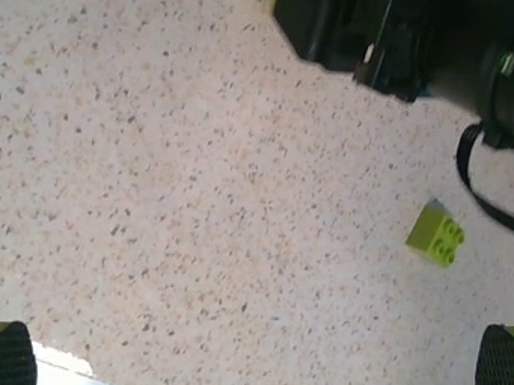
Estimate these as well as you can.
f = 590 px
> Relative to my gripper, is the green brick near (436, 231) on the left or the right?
Right.
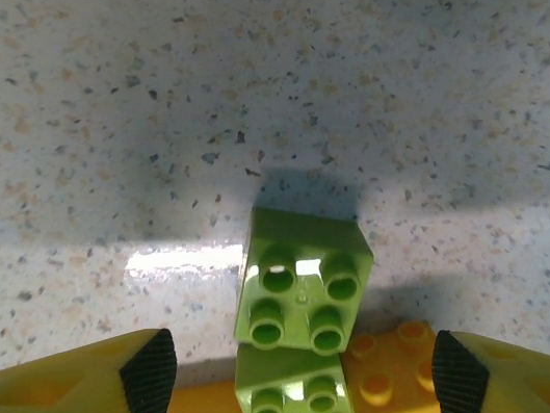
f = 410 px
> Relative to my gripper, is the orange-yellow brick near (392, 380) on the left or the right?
Right.
